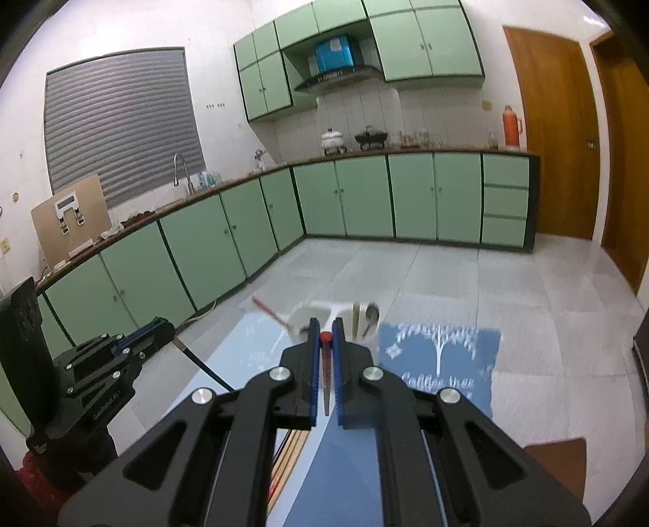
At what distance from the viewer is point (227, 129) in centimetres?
213.7

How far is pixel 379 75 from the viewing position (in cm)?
167.9

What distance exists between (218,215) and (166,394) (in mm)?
1220

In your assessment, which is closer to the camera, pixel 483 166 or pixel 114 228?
pixel 114 228

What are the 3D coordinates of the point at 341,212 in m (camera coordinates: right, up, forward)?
(0.146, 0.477, 2.223)

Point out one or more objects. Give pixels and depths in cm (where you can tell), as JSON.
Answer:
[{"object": "red chopstick", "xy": [325, 365]}, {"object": "blue table mat", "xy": [438, 357], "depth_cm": 41.3}, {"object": "spoon", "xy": [370, 318], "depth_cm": 39.0}, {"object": "white two-compartment holder", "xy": [324, 314]}]

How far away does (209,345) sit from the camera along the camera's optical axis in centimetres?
132.8

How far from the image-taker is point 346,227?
227.2 centimetres

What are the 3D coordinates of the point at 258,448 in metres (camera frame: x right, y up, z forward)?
(-0.017, -0.046, 0.048)

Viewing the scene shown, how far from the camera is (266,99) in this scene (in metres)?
2.074

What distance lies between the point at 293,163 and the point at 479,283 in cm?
186.9

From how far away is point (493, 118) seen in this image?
59.95 inches

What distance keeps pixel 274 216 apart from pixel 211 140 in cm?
103.1

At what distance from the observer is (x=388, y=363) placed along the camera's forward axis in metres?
0.430

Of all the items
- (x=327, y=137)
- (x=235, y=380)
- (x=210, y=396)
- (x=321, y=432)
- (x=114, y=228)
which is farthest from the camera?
(x=327, y=137)

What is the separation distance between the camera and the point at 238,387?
1.424ft

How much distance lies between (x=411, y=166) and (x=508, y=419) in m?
1.721

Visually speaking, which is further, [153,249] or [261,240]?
[261,240]
